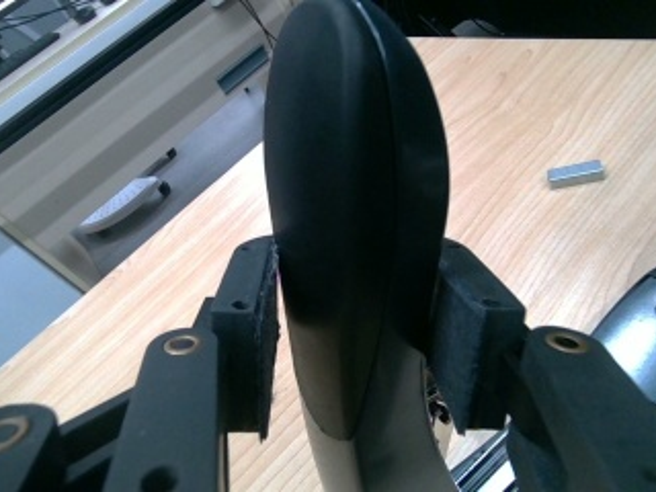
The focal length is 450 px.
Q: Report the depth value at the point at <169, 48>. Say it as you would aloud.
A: One thousand three hundred thirty-three millimetres
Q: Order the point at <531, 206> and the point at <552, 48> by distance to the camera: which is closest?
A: The point at <531, 206>
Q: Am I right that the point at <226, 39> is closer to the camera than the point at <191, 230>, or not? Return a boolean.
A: False
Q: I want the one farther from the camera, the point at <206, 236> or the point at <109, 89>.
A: The point at <109, 89>
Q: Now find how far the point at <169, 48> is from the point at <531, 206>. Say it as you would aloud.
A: One thousand three hundred sixteen millimetres
